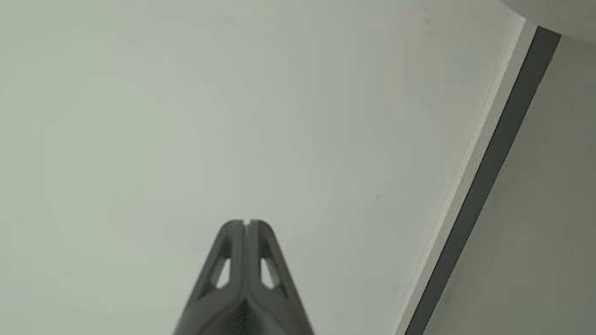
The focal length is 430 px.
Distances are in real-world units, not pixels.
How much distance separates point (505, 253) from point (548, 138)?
0.192 m

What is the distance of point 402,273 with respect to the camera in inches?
32.59

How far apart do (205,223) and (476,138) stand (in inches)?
18.26

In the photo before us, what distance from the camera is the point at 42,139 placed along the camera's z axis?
0.596 m

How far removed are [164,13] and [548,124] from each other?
0.578 m

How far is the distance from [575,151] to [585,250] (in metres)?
0.138

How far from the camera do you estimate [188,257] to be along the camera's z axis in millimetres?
733

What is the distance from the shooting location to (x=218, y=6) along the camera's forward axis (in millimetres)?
567

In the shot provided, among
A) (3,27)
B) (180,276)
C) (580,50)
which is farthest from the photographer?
(180,276)

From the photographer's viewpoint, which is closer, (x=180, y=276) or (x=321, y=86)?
(x=321, y=86)

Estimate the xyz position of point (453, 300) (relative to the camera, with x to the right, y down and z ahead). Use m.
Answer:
(0.297, 0.258, 0.833)

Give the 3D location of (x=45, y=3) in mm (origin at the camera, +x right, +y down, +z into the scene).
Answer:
(-322, -210, 525)

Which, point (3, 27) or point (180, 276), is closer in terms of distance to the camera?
point (3, 27)

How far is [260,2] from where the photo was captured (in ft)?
1.886

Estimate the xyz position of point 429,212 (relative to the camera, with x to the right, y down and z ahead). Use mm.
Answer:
(230, 81, 775)

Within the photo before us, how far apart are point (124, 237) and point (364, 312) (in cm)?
49.5

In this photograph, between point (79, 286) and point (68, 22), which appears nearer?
point (68, 22)

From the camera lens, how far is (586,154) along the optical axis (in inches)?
23.93

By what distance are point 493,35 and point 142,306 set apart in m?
0.736

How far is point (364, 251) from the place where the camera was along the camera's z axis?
78.9cm

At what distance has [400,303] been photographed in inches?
33.99

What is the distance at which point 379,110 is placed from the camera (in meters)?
0.672

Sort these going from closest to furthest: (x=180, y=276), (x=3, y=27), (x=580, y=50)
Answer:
(x=3, y=27), (x=580, y=50), (x=180, y=276)
